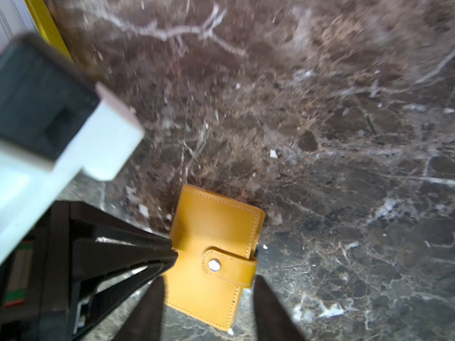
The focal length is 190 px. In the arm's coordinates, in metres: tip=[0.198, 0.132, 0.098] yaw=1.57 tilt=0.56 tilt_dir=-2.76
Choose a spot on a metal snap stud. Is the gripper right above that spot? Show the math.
Metal snap stud: pixel (213, 263)
Where the gripper would land: (224, 243)
Error right in the picture ≈ -0.008 m
Error up in the picture ≈ -0.015 m
Picture right, in the arm's axes = (cos(yaw), sin(yaw)) = (cos(1.57), sin(1.57)) = (0.001, 1.000)
Picture up, in the arm's axes = (-sin(yaw), cos(yaw)) = (-1.000, 0.001)
Move = error right × picture right + error up × picture up = -0.008 × (0.001, 1.000) + (-0.015) × (-1.000, 0.001) = (0.015, -0.008) m
Goal = tip + move = (0.198, 0.132) + (0.015, -0.008) = (0.213, 0.124) m
Distance to move = √(0.015² + (-0.008)²) = 0.017 m
Lined up (within 0.02 m)? 0.017 < 0.02, so yes
